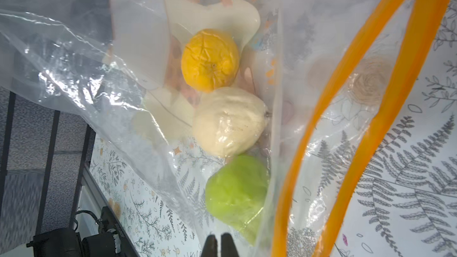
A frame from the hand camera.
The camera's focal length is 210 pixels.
Estimate the pale fruit's real width, not how big it looks in the image. In metres, please. Round it.
roughly 0.07 metres
Estimate the pear's real width, not how big it looks in the image. In metres, please. Round it.
roughly 0.06 metres
distance camera the orange
In metres, please. Round it.
roughly 0.22 metres
What's the depth to the pale fruit (metres)? Round it.
roughly 0.21 metres
